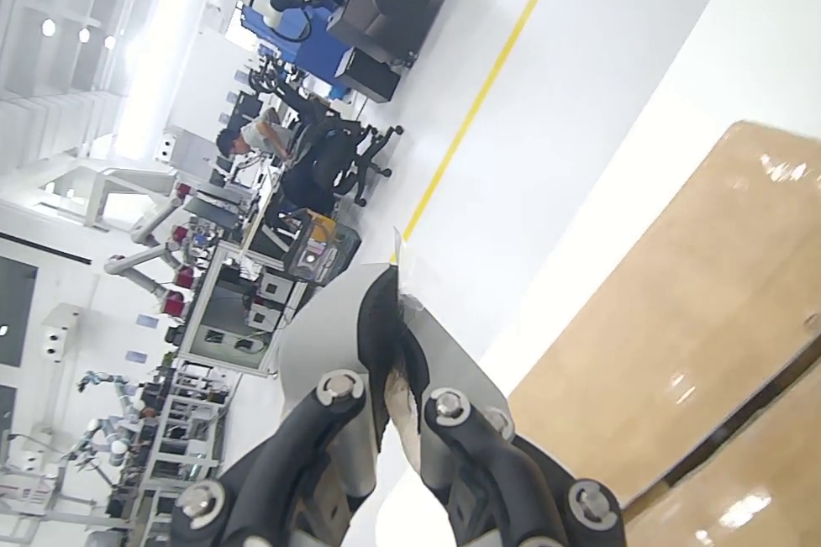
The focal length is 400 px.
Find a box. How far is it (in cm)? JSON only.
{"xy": [758, 358], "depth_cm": 19.2}
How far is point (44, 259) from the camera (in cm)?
550.7
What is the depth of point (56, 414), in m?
5.76
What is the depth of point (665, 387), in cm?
23.0
